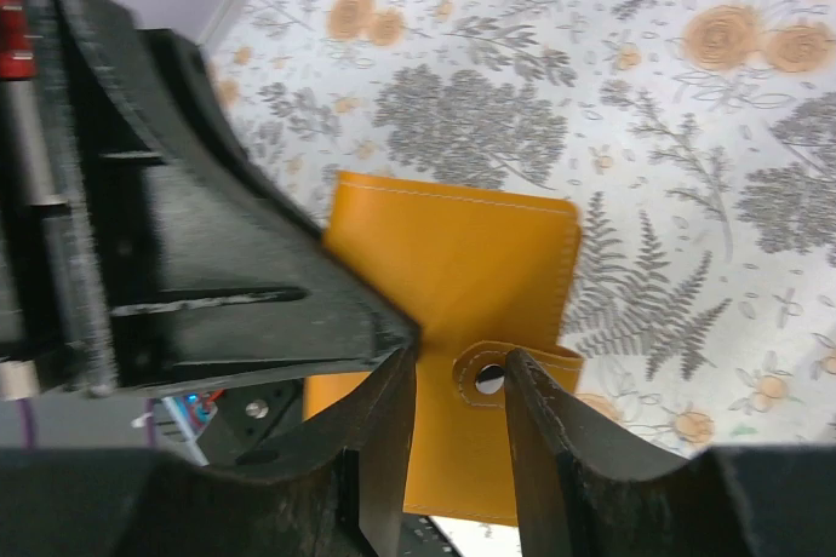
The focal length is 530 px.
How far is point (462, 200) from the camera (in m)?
0.146
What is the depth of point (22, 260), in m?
0.123
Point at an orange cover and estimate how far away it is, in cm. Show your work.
Position in the image: (465, 251)
Endpoints: (425, 514), (466, 188)
Span in pixels = √((466 − 425)² + (514 − 188)²) = 329 px
True span ≈ 10.1 cm
Depth = focal length × true span / span in pixels = 530 × 10.1 / 329 = 16.3 cm
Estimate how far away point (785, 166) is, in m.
0.276
